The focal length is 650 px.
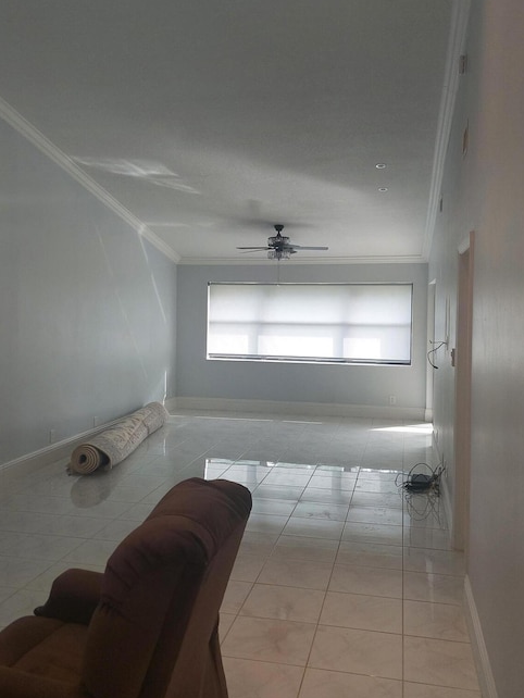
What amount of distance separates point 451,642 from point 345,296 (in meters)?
7.56

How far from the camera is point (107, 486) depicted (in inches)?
223

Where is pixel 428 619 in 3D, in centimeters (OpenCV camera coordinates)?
(80, 129, 325)

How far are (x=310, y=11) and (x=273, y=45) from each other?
1.52 ft

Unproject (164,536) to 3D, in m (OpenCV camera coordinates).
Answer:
(-0.21, 0.40, 1.41)

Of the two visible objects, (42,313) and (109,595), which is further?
(42,313)

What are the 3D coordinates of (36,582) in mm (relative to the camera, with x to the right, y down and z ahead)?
(-1222, 1259, 3566)

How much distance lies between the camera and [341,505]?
5.17 meters

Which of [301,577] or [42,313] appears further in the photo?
[42,313]

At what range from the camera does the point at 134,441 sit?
22.9ft

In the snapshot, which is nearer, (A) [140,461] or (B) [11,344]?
(B) [11,344]

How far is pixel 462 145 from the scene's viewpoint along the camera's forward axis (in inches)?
155

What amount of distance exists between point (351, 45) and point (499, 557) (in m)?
3.21

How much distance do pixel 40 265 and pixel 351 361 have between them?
217 inches

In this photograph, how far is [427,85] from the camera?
454 cm

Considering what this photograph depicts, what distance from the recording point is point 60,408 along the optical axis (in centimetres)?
656

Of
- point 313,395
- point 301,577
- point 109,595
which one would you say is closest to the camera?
point 109,595

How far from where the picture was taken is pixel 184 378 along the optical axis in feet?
35.2

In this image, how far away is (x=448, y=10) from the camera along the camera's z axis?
3.64 metres

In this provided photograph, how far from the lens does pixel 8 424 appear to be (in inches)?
221

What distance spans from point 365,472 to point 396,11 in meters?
4.04

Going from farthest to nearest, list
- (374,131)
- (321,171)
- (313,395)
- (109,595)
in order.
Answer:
(313,395)
(321,171)
(374,131)
(109,595)

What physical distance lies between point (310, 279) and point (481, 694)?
8102mm
